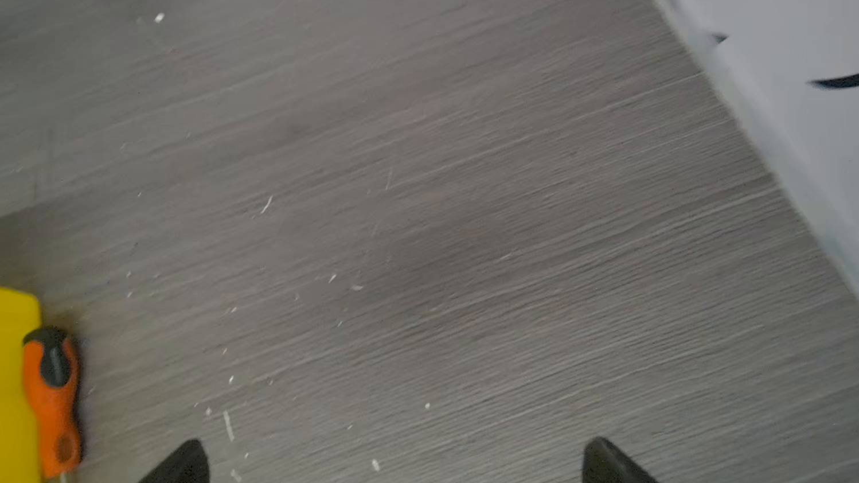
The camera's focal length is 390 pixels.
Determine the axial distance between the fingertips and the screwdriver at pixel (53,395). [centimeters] 10.8 centimeters forward.
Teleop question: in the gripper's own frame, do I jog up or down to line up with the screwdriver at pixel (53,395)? Move the gripper down.
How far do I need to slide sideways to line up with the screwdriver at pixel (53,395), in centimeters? It comes to 21.6 centimeters to the left.
